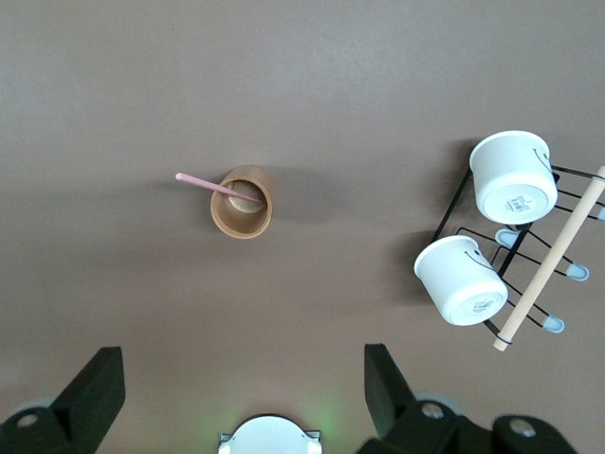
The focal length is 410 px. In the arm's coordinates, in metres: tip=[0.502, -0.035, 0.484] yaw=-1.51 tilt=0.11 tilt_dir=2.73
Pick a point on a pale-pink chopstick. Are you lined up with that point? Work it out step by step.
Pale-pink chopstick: at (182, 178)
Spot straight below the gripper: (278, 174)
Offset right in the image ≈ -0.105 m
Offset up in the image ≈ 0.021 m
Image right, in the arm's axes = (cos(yaw), sin(yaw)) = (cos(-1.51), sin(-1.51)) = (0.061, -0.998)
Image up, in the arm's axes = (-sin(yaw), cos(yaw)) = (0.998, 0.061)
Move = offset right * image right + offset up * image up = -0.105 * (0.061, -0.998) + 0.021 * (0.998, 0.061) = (0.015, 0.106) m
Target = tip + move = (0.502, -0.035) + (0.015, 0.106) = (0.517, 0.071) m
Length of the move = sqrt(0.015^2 + 0.106^2) = 0.107 m
Lined up (within 0.02 m)? 0.107 >= 0.02, so no
